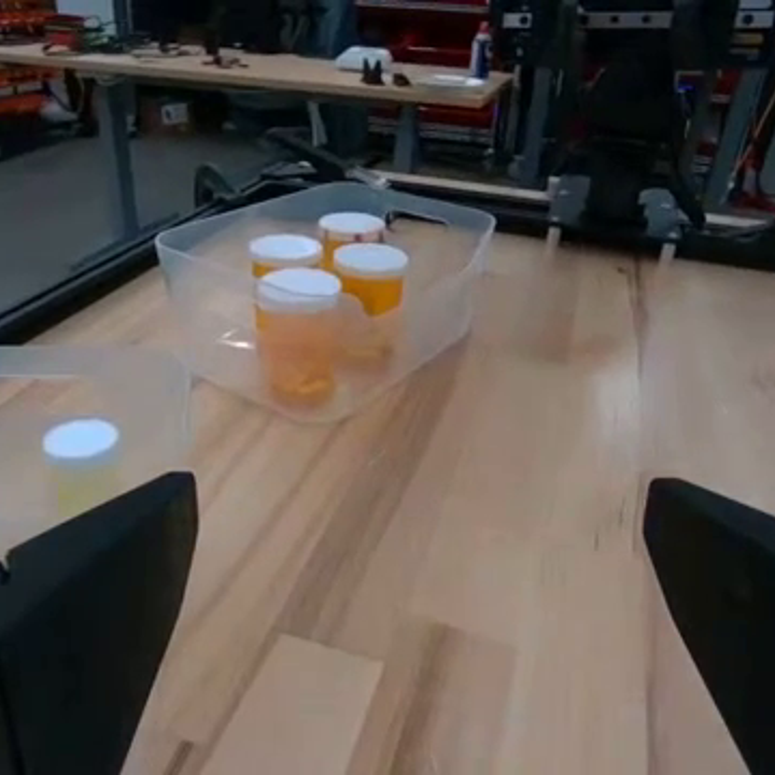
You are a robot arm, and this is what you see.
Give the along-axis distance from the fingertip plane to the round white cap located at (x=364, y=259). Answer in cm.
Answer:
about 33.1 cm
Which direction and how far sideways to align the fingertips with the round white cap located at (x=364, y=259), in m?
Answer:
0.017 m left
